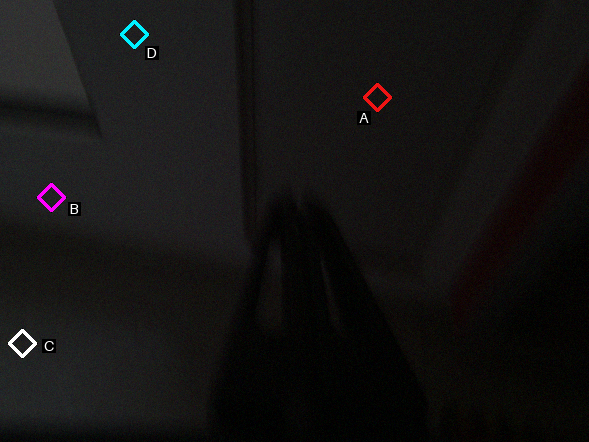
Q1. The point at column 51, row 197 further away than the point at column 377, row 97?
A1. yes

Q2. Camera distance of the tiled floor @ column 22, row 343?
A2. ~114.7 centimetres

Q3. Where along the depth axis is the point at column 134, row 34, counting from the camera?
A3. ~83.1 centimetres

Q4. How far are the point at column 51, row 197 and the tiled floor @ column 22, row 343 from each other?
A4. ~46.6 centimetres

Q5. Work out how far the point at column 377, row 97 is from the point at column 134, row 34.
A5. ~53.7 centimetres

